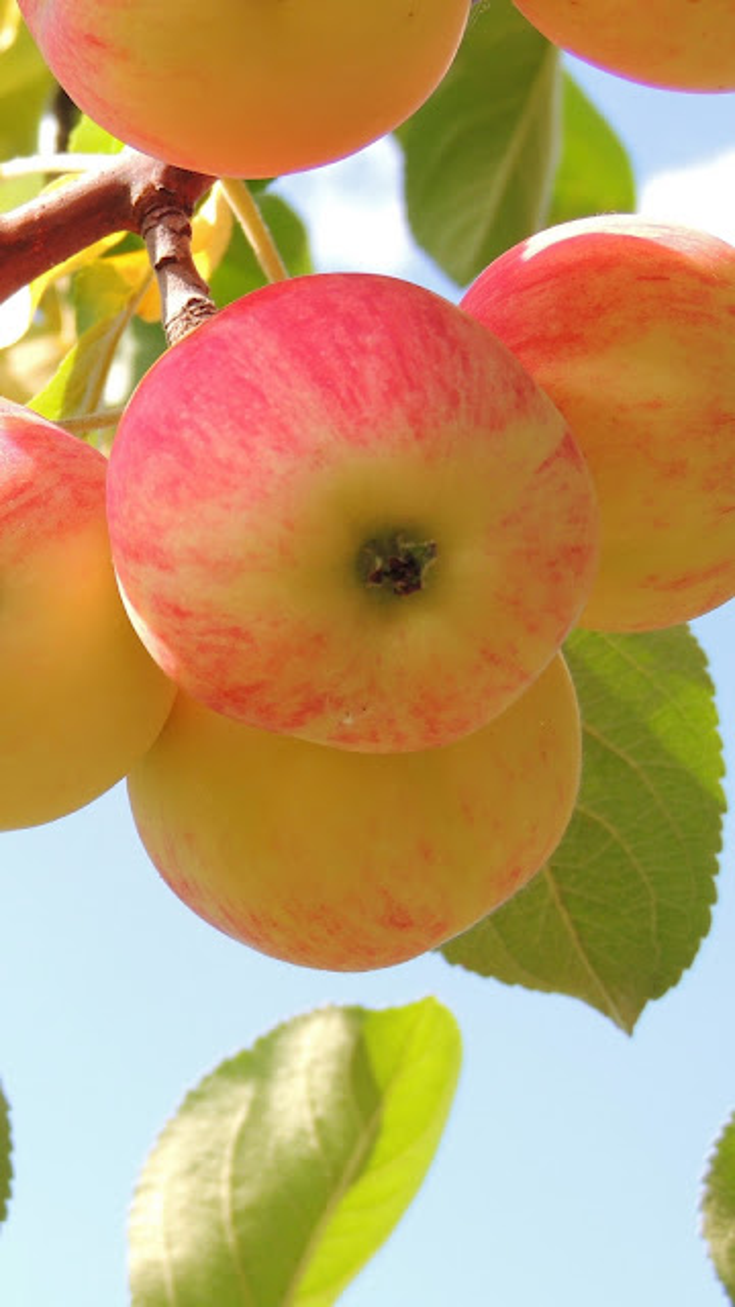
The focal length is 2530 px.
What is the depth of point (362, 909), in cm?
33.6
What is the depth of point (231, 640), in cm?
29.8
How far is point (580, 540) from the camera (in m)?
0.306
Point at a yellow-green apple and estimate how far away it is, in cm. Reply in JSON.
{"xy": [350, 515], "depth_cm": 29.6}
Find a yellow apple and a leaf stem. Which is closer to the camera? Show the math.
Yellow apple: at (358, 830), depth ≈ 33.1 cm
Leaf stem: at (254, 227), depth ≈ 41.0 cm
Compare the depths: 33.1 < 41.0
Closer: yellow apple
